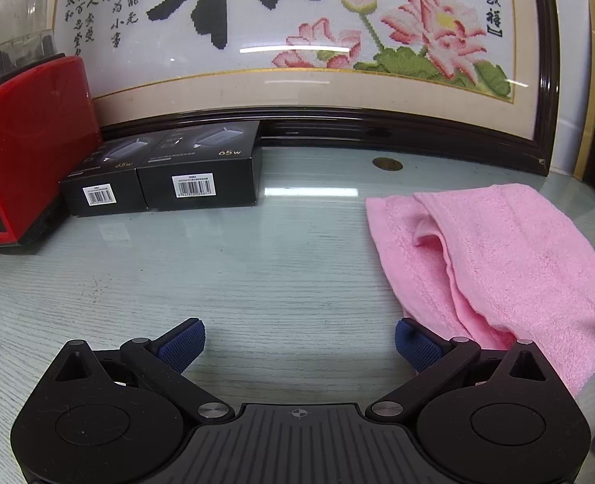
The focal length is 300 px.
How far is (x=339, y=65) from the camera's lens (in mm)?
285

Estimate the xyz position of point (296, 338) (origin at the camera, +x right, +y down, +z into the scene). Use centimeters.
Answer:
(-0.1, 5.1, 14.9)

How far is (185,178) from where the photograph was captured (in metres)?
0.218

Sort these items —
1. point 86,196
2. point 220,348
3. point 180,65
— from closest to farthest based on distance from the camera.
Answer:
1. point 220,348
2. point 86,196
3. point 180,65

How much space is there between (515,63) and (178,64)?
0.425 metres

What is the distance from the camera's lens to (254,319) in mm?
158

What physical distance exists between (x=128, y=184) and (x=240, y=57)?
19.1cm

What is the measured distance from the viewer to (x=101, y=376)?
0.061m

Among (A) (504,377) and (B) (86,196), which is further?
(B) (86,196)

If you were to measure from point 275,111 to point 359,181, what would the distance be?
128 mm

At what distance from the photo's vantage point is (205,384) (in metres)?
0.128

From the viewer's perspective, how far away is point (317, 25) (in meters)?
0.263

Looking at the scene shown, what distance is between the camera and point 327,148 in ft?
1.074

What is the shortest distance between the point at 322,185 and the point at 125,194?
0.178 meters

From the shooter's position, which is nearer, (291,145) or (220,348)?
(220,348)

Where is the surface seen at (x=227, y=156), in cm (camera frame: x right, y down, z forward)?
(-5.3, -6.5, 21.3)

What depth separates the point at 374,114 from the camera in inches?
11.94

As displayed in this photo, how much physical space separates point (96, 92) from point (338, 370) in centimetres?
43.6

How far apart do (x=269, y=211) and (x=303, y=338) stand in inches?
4.55

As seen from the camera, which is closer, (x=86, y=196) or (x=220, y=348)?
(x=220, y=348)

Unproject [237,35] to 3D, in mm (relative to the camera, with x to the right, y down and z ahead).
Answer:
(-68, -236, 272)

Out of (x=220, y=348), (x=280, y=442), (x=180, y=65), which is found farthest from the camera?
(x=180, y=65)

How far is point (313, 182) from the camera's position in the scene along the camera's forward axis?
10.63 inches
